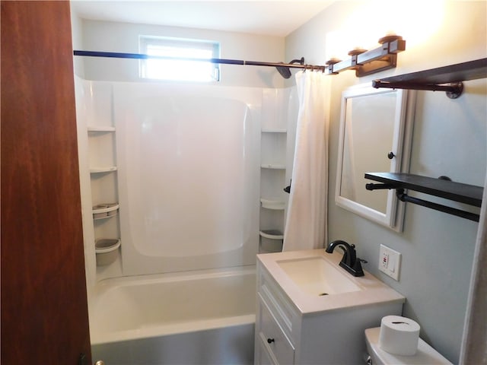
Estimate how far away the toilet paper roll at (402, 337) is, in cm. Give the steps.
Opposite edges: (379, 335), (419, 335)
Physical span ~ 14.4 cm
Span in the image = 419 - 379 = 40 px
Focal length ~ 300 px
Distance from the camera = focal length * physical span / span in the image = 300 * 14.4 / 40 = 108.0 cm
